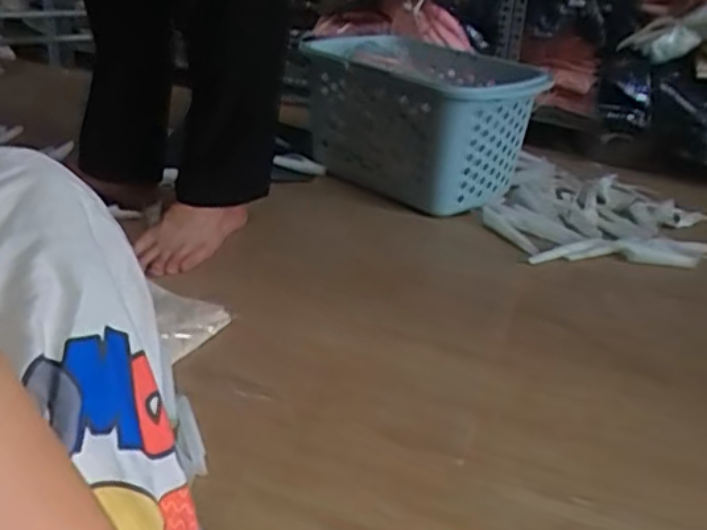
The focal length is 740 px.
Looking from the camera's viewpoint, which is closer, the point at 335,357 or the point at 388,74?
the point at 335,357

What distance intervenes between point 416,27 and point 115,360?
4.564ft

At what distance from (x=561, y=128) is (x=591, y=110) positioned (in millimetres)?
76

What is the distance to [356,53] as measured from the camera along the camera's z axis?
133.8 centimetres

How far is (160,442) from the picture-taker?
0.456m

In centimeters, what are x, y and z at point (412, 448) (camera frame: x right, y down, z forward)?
(6.0, 18.8, 75.1)

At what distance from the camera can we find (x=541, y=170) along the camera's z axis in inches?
57.46

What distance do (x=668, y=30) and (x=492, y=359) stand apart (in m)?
0.892

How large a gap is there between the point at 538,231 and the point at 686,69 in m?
0.542

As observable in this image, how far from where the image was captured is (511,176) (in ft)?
4.581

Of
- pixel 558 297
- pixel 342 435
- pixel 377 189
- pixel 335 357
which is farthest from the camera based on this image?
pixel 377 189

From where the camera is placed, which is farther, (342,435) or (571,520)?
(342,435)

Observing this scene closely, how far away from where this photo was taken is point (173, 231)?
3.514 feet

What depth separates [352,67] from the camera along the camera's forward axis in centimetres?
129.4

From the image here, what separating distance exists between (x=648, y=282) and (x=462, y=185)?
0.346 metres

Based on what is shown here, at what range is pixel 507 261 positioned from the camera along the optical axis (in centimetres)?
119.5

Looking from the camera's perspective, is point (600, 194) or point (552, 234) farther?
point (600, 194)

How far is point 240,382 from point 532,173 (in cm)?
83.1

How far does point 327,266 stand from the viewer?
115.6 cm

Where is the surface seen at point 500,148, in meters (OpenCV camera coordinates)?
(0.259, -0.206, 1.297)

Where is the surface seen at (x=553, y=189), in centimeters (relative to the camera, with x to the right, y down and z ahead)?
(38.4, -14.6, 141.4)

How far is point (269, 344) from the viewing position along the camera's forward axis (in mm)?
886

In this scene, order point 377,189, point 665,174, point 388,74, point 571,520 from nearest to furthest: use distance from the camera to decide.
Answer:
point 571,520 → point 388,74 → point 377,189 → point 665,174
